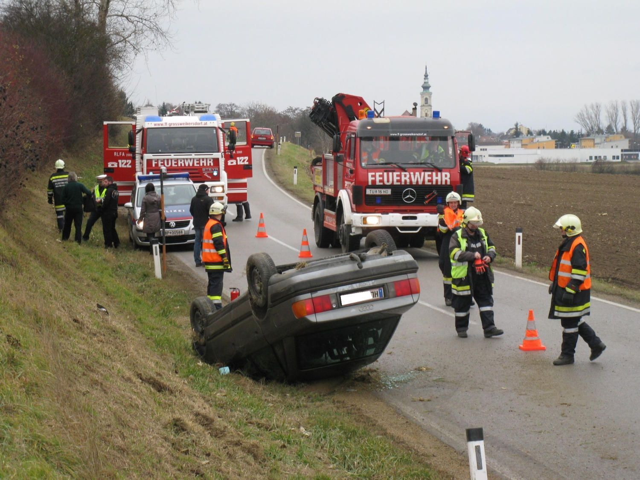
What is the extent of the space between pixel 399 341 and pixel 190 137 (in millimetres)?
13354

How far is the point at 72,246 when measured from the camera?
657 inches

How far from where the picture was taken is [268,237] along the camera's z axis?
21.7 m

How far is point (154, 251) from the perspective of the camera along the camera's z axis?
1506 centimetres

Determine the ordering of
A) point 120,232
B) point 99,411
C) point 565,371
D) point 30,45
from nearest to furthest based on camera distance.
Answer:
point 99,411
point 565,371
point 120,232
point 30,45

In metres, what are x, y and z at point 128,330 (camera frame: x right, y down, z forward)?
(-2.21, 1.04, 9.07)

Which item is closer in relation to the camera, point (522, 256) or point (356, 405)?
point (356, 405)

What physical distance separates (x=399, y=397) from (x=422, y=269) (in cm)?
839

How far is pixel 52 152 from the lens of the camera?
28500mm

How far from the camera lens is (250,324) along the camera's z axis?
308 inches

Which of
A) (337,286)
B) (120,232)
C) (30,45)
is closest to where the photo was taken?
(337,286)

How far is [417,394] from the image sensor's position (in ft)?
26.0

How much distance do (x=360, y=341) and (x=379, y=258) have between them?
920 millimetres

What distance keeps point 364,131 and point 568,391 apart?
31.5 feet

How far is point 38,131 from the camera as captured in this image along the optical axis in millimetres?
17672

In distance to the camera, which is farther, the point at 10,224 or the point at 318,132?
the point at 318,132

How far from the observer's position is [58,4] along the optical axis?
35531mm

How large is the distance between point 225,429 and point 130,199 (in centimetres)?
1740

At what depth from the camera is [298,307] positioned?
703cm

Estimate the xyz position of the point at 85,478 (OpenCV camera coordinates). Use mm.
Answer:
(-1248, 1270, 4184)

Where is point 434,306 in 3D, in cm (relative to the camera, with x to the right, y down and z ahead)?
(179, 105, 1232)

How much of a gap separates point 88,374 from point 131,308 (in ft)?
17.9

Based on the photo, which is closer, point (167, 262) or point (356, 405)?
point (356, 405)
